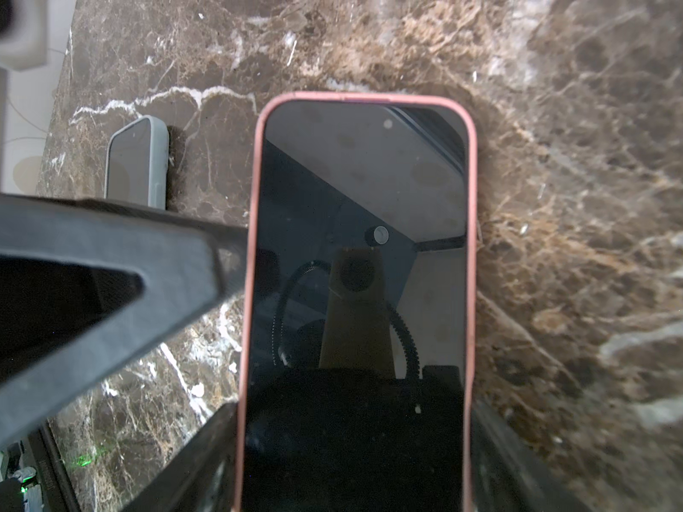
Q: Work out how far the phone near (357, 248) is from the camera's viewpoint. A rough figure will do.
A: approx. 10 cm
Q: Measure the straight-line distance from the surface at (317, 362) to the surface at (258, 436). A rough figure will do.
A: approx. 3 cm
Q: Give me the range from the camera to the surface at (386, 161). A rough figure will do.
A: approx. 10 cm
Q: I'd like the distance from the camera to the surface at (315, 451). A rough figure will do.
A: approx. 9 cm
